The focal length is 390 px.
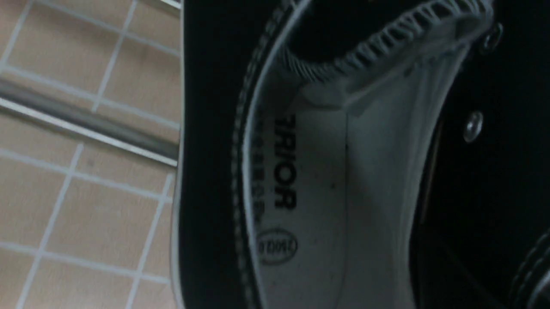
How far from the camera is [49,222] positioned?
200mm

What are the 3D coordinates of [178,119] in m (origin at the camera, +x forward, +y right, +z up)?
(0.232, -0.058, 0.023)

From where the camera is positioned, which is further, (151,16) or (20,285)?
(151,16)

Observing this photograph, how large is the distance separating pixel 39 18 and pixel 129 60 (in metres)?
0.051

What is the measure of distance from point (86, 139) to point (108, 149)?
1.2 centimetres

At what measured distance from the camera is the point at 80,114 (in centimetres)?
21.4

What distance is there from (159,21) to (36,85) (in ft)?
0.255

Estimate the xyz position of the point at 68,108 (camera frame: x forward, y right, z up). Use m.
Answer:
(0.213, -0.112, 0.027)

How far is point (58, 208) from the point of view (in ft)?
0.664

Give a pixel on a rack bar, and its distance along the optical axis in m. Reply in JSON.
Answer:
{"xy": [86, 124], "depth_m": 0.214}

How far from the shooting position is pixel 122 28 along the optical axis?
230 millimetres

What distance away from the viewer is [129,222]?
213mm

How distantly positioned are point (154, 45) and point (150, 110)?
0.132 feet

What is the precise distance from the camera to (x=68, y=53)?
0.714 feet

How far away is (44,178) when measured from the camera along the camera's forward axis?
0.203m

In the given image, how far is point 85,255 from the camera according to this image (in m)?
0.203

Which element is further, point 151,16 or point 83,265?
point 151,16
